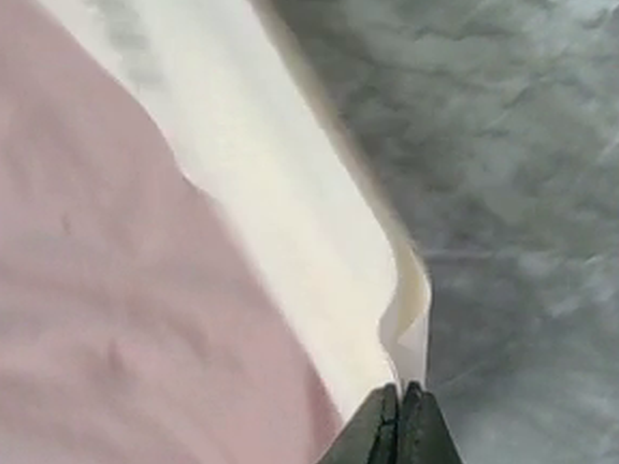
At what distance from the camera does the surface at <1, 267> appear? 24.4 cm
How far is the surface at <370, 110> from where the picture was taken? 21.9 cm
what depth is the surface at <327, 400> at 22.3 cm
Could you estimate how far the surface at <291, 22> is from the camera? 21.9 cm
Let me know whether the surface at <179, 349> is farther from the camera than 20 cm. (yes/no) yes
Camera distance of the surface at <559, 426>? 22.9 cm
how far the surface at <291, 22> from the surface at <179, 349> 9.2 cm
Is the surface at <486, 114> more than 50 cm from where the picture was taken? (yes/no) no
